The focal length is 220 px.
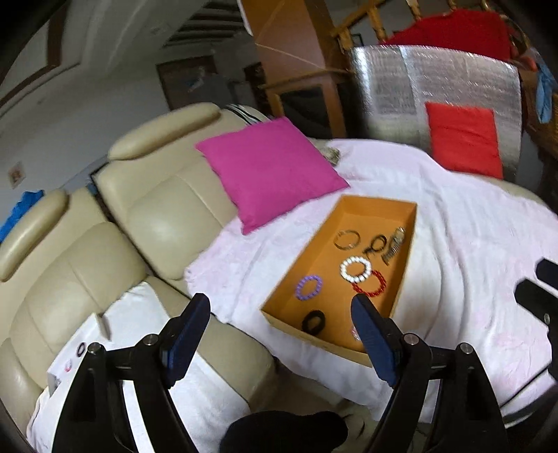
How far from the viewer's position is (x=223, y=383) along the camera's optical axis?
316 mm

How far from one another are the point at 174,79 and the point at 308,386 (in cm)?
518.3

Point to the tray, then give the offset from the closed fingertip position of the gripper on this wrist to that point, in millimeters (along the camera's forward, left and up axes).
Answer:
(348, 212), offset (417, -188, 106)

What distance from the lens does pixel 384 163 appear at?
0.697 m

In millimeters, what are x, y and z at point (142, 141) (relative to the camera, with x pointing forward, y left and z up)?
(597, 489, 349)

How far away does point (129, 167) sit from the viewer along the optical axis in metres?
0.599

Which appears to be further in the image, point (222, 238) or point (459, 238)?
point (222, 238)

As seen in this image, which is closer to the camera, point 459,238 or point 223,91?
point 459,238

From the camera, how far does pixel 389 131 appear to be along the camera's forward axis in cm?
100.2

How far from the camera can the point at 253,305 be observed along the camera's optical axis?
43.9 cm

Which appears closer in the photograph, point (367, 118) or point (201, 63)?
point (367, 118)

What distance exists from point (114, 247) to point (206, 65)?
5.113m

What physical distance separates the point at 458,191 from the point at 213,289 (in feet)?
2.628

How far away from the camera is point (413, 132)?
0.912m

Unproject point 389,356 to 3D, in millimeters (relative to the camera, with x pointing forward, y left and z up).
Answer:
(65, -43, -45)

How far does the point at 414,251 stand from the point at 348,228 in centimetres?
17.5

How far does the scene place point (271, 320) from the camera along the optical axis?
1.091 feet

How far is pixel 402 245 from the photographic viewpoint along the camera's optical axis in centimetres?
40.4
